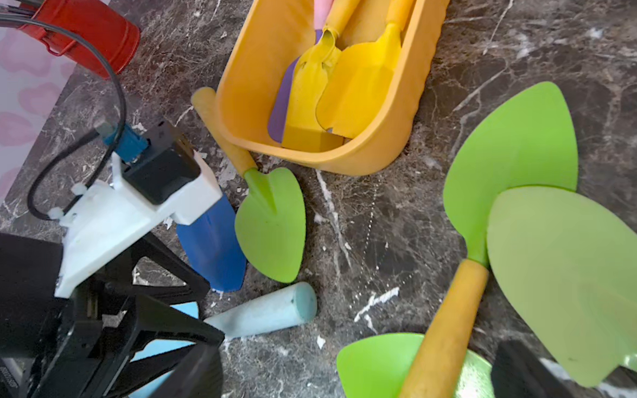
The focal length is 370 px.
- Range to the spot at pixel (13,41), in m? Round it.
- approximately 0.63 m
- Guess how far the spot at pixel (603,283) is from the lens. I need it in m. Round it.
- approximately 0.18 m
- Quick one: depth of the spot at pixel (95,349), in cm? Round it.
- approximately 21 cm
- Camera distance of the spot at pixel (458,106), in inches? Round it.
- approximately 10 in
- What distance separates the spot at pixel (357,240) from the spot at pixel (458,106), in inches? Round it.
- approximately 5 in
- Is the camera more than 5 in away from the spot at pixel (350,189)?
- yes
